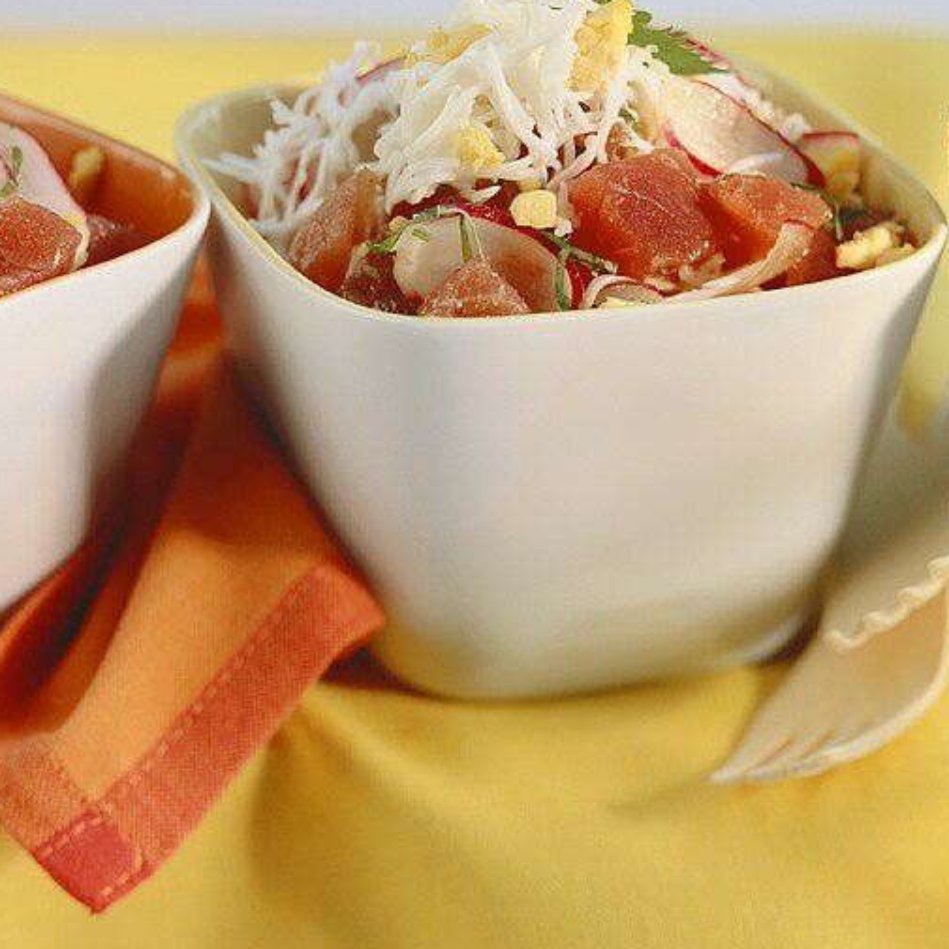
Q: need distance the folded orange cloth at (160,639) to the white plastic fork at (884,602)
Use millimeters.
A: I'd say 107 mm.
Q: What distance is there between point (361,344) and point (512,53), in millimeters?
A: The distance is about 55 mm.
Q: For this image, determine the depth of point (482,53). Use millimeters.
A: I'd estimate 479 mm.
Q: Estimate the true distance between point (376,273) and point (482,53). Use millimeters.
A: About 37 mm, straight-line.
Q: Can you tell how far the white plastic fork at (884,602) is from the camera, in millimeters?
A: Depth: 475 mm.
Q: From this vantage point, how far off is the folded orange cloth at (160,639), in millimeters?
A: Estimated at 464 mm.
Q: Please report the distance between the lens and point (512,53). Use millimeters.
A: It's roughly 477 mm from the lens.
